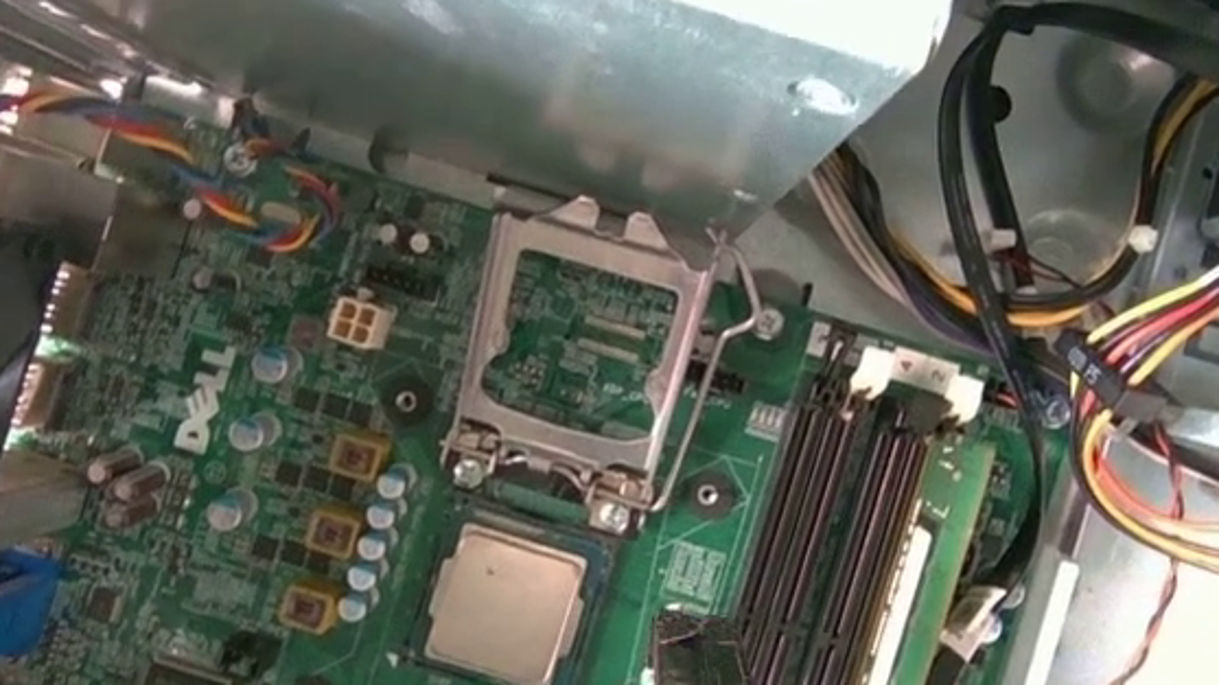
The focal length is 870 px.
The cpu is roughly 3.4 centimetres across.
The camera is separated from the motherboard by 20.2 centimetres.
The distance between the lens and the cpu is 20.1 centimetres.
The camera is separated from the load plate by 21.0 centimetres.
